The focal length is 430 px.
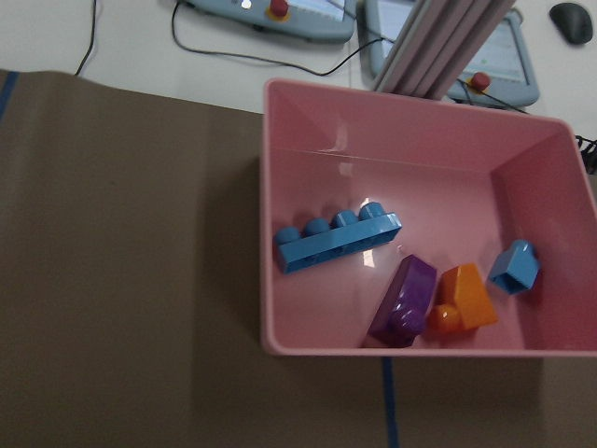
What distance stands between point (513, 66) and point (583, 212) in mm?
432

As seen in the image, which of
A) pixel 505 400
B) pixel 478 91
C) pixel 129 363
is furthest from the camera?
pixel 478 91

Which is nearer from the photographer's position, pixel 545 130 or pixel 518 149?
pixel 545 130

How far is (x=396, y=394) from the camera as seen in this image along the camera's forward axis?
405 millimetres

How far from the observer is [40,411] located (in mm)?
338

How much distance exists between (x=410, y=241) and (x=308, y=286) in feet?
0.423

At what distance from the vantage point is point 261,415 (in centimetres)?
37.2

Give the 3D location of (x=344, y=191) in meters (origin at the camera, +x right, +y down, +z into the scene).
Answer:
(0.050, -0.038, 0.478)

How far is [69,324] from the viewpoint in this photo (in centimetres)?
36.7

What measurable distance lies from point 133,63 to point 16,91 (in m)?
0.211

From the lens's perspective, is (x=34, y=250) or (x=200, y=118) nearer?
(x=34, y=250)

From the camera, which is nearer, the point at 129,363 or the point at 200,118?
the point at 129,363

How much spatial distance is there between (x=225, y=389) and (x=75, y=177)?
24.6cm

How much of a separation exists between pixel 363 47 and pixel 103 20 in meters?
0.403

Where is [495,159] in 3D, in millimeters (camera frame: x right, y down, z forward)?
(232, -79, 511)

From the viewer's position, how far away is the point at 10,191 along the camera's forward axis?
40.0cm

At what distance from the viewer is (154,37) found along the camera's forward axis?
64.9 cm

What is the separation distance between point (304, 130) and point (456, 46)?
0.162 metres

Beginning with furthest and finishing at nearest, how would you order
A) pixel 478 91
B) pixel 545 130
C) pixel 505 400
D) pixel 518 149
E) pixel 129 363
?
1. pixel 478 91
2. pixel 518 149
3. pixel 545 130
4. pixel 505 400
5. pixel 129 363

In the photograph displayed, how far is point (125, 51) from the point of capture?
62.7 cm

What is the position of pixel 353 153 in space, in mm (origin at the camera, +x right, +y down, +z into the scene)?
(61, -83, 493)

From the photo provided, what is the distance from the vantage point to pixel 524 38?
2.789 ft

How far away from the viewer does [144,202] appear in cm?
42.5
